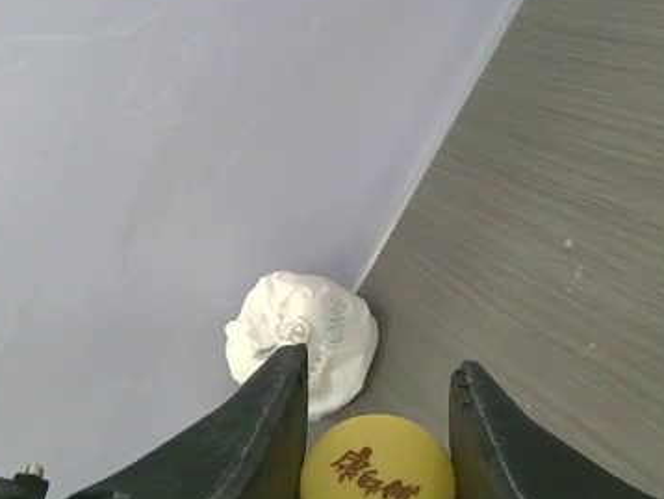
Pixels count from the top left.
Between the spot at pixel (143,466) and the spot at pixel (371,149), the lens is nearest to the spot at pixel (143,466).
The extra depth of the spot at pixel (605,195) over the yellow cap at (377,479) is 18.6 inches.
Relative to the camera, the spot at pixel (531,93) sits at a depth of 27.9 inches.
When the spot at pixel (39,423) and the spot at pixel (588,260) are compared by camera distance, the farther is the spot at pixel (39,423).
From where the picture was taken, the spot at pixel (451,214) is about 28.7 inches away.
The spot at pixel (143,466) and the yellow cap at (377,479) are 1.9 inches apart.
